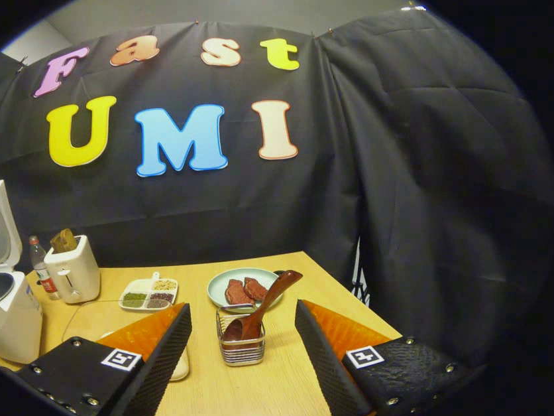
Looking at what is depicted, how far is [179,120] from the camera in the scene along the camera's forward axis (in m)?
0.680

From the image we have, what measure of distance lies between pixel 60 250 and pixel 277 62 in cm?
122.6

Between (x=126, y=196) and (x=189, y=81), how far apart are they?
578mm

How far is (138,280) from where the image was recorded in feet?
1.587

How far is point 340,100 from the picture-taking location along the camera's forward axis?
90.6 centimetres

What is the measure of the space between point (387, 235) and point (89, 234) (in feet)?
3.714

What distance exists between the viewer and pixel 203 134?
723 mm

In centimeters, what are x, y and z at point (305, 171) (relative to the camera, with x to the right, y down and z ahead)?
(12.0, -16.7, 85.6)

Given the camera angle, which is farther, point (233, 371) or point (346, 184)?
point (346, 184)

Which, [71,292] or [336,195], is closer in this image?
[71,292]

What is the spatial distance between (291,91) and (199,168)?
586 millimetres

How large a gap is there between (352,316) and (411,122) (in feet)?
2.557

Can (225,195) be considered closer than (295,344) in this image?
No

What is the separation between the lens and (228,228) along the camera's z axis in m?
0.785

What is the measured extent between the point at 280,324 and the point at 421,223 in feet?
2.074

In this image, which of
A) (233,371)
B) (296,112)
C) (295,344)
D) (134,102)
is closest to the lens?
(233,371)

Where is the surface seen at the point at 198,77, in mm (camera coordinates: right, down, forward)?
(-294, -619, 689)

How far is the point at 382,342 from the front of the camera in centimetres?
8.0

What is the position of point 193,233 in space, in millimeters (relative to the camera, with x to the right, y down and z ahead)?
(-305, 105, 736)

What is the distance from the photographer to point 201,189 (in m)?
0.737

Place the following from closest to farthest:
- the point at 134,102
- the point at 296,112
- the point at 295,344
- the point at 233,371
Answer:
the point at 233,371, the point at 295,344, the point at 134,102, the point at 296,112

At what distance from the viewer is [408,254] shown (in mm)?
685

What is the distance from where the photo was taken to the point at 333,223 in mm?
884
